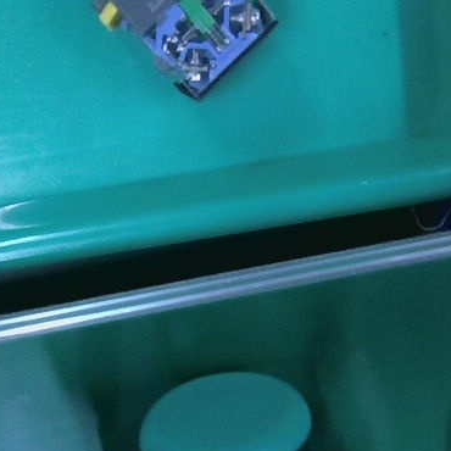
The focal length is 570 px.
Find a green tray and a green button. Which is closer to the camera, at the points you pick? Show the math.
Green tray: at (9, 133), depth ≈ 19.5 cm
Green button: at (221, 429), depth ≈ 13.1 cm
Comparison: 13.1 < 19.5
Answer: green button
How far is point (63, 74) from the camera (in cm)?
19.1
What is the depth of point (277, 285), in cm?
14.0
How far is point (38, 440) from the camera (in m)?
0.148
